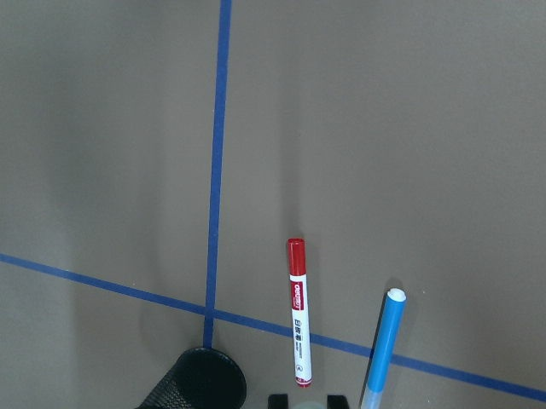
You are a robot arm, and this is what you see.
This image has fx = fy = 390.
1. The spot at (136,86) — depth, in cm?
36.5 centimetres
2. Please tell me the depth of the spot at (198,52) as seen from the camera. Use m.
0.342 metres
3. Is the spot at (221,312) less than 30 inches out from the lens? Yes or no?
yes
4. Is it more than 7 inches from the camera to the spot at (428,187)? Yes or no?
yes
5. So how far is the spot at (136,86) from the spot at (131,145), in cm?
5.5 centimetres
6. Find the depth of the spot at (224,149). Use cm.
35.5 centimetres
